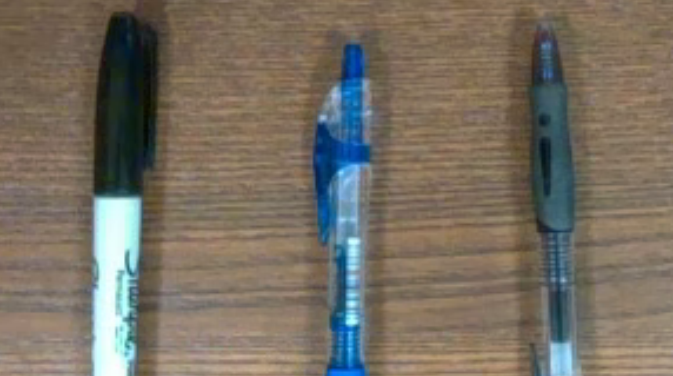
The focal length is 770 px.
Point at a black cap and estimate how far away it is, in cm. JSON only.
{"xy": [128, 59], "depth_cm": 20.8}
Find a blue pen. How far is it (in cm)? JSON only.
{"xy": [342, 132], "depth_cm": 20.9}
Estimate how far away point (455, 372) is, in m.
0.215
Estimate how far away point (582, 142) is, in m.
0.216
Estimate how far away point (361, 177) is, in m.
0.209
